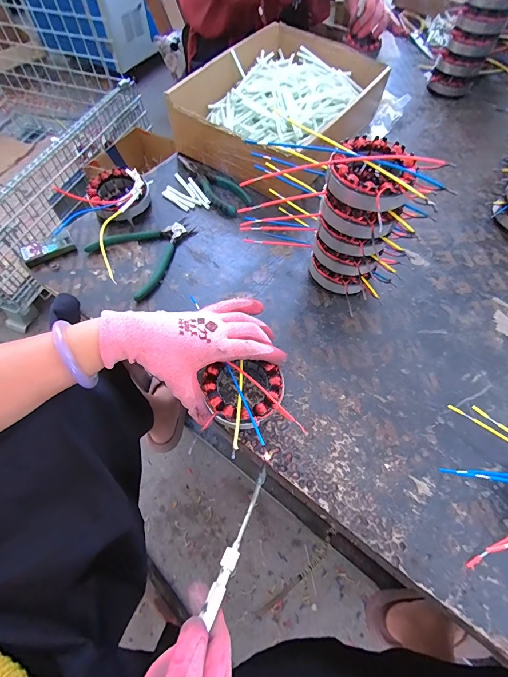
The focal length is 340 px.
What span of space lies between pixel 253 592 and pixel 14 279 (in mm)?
993

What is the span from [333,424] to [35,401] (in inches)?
11.64

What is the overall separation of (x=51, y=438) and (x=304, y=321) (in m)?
0.310

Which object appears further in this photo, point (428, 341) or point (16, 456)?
point (428, 341)

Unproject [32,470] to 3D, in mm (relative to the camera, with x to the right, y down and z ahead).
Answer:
(-219, 131, 332)

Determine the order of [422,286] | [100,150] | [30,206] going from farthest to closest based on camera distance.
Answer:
[100,150]
[30,206]
[422,286]

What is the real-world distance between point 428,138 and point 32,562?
85.8 centimetres

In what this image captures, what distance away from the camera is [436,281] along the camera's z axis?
468 mm

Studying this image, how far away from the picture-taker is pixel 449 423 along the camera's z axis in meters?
0.371

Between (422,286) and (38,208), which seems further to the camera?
(38,208)

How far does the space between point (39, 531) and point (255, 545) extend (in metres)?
0.575

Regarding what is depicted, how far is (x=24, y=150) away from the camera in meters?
1.315

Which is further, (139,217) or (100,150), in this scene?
(100,150)

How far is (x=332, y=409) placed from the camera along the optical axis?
14.81 inches

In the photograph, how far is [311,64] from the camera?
1.961 feet

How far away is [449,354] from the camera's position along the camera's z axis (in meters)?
0.413

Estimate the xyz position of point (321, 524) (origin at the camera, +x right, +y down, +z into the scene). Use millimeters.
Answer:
(134, 370, 669)

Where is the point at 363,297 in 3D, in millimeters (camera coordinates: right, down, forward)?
(147, -56, 451)

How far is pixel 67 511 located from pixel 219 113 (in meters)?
0.621

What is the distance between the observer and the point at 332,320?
431 mm

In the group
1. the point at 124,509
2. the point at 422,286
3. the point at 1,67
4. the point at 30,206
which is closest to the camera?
the point at 124,509

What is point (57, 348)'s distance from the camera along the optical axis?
0.303 metres

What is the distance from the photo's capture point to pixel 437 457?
352 millimetres
